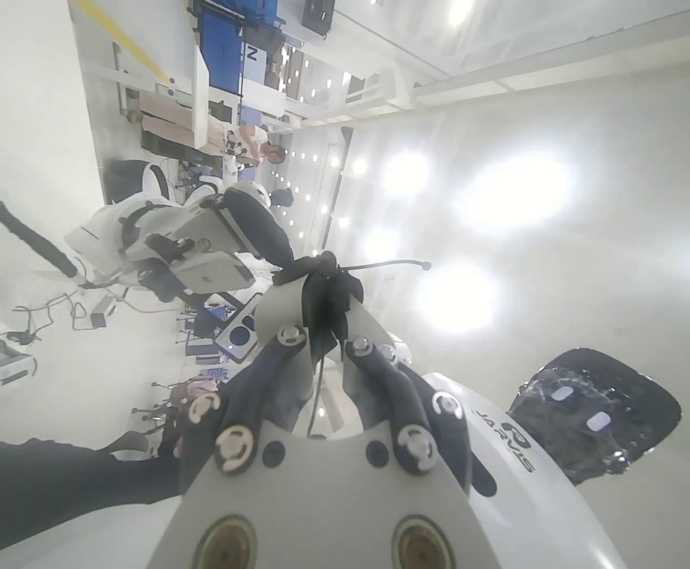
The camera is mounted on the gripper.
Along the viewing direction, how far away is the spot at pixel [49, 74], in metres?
Close to 0.320m.

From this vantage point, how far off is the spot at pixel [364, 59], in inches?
The camera is 185.2in from the spot at pixel [364, 59].

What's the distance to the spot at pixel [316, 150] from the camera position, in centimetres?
623.1cm or so.

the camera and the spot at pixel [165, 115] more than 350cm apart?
No

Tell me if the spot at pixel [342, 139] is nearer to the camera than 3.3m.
No

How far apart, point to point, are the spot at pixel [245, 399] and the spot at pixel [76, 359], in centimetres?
I get 229.5cm.

